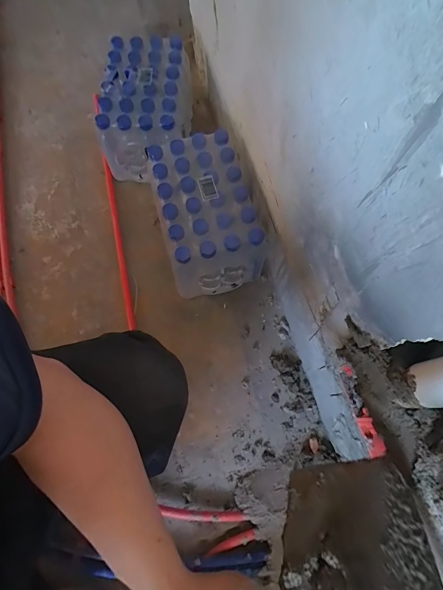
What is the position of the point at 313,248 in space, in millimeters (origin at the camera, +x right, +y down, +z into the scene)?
(139, -71, 518)

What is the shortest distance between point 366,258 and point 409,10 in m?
0.213

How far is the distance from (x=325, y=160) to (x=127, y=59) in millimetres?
644

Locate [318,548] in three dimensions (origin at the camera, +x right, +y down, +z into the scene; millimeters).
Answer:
(103, 269, 364)

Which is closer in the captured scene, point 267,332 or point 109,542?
point 109,542

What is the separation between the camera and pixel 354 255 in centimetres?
40.6

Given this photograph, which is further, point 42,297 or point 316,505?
point 42,297

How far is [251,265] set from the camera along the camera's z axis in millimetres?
741

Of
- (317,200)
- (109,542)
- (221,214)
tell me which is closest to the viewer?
(109,542)

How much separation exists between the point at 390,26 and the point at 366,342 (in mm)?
322

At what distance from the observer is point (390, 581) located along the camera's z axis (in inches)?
14.19

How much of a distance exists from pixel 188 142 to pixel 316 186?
40.2cm

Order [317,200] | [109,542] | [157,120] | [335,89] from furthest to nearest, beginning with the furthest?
1. [157,120]
2. [317,200]
3. [335,89]
4. [109,542]

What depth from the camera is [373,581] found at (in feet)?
1.171

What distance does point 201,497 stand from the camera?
26.91 inches

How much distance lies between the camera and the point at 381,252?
35.1 centimetres

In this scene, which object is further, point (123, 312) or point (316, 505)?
point (123, 312)

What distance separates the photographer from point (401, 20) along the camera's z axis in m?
0.245

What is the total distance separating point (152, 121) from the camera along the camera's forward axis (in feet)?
2.507

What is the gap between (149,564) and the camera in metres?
0.309

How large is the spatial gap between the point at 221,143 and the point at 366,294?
0.494m

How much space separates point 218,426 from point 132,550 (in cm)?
42.9

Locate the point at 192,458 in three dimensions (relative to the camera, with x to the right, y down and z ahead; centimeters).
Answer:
(-6.0, 33.7, 70.7)
